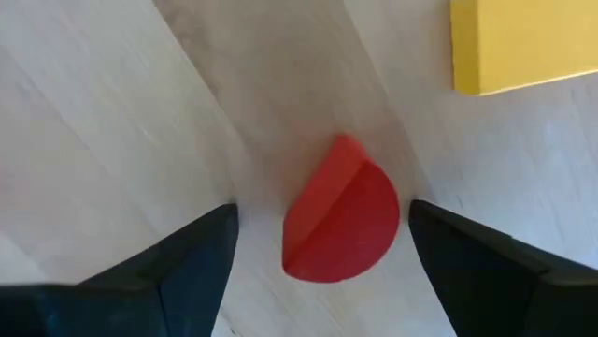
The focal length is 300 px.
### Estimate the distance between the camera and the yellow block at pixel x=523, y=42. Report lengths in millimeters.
84mm

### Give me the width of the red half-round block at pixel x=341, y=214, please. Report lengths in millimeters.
33mm

